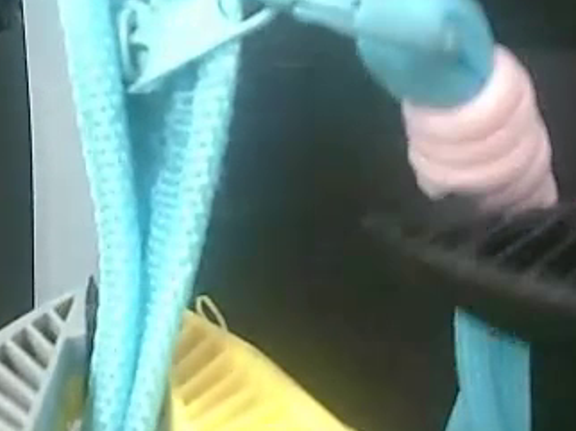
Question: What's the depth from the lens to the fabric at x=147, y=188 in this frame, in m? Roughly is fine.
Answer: 0.11 meters

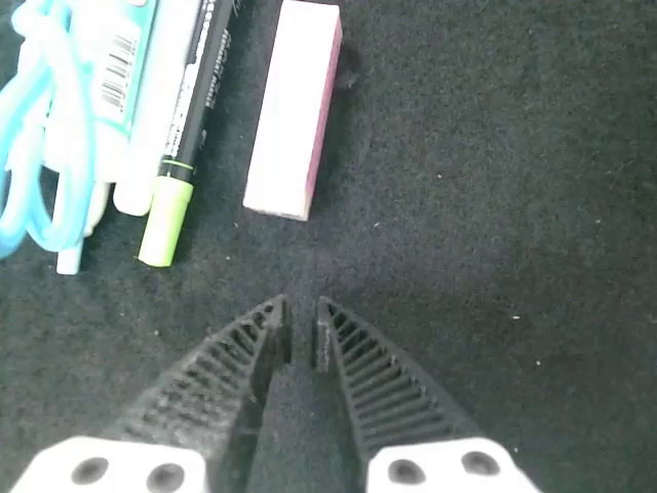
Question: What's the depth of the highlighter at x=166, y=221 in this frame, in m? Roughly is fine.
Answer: 0.14 meters

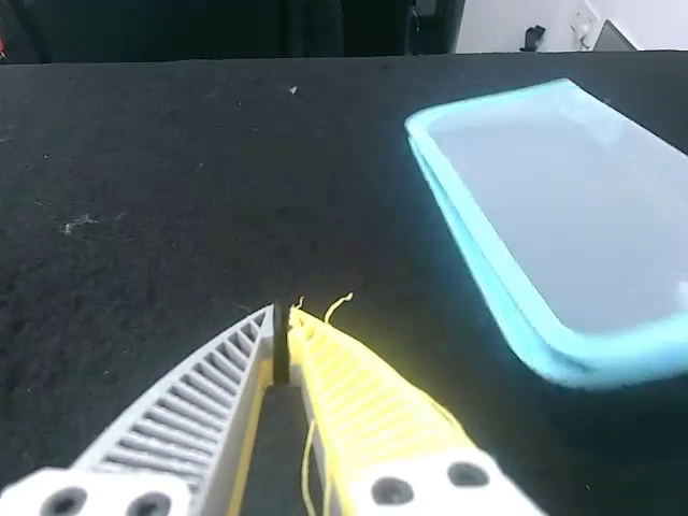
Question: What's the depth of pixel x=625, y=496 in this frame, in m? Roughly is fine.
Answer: 0.19 meters

